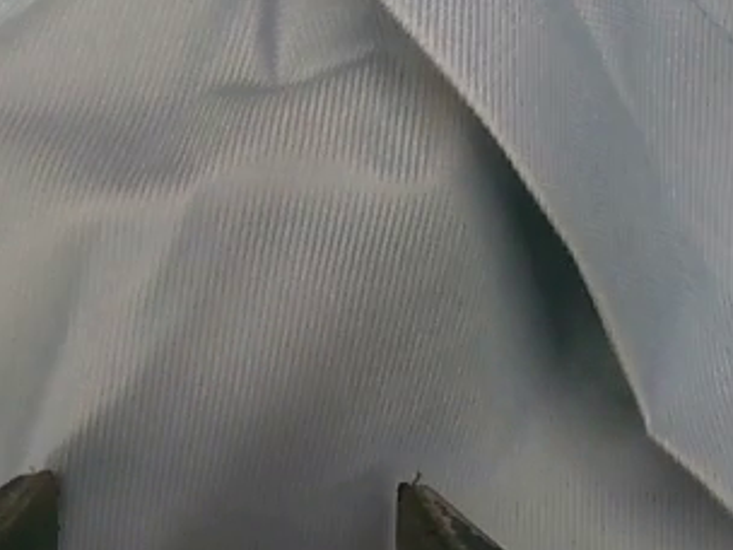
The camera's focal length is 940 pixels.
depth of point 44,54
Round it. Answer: 0.15m
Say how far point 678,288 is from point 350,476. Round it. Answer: 0.06m
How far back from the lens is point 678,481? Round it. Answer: 0.16m
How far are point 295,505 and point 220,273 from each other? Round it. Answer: 0.04m
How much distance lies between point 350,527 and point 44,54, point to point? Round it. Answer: 0.09m
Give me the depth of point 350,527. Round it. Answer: 0.15m
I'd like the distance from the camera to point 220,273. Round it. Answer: 0.15m
